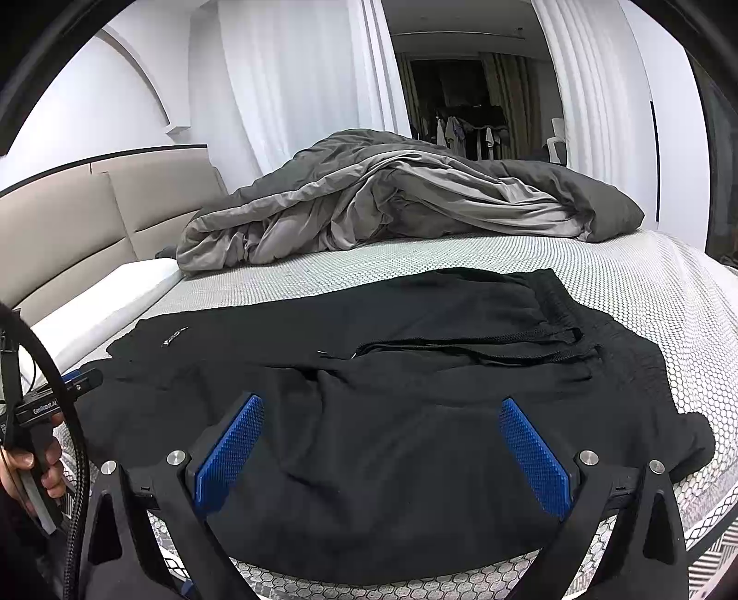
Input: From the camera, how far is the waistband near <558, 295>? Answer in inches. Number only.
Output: 12
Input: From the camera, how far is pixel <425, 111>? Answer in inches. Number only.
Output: 116
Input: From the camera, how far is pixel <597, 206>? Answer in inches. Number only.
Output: 22
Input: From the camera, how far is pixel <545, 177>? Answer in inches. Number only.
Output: 27
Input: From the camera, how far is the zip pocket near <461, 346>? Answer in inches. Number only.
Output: 10
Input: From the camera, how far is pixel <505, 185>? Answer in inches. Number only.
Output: 28
